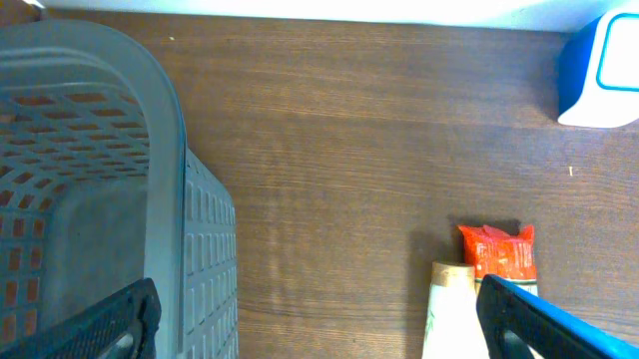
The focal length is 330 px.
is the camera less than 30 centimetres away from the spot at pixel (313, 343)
no
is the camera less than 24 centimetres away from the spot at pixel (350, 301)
no
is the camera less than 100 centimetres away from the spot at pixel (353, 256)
yes
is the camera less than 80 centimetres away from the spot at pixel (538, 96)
yes
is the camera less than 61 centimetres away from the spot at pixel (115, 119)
yes
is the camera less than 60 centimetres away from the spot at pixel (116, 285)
yes
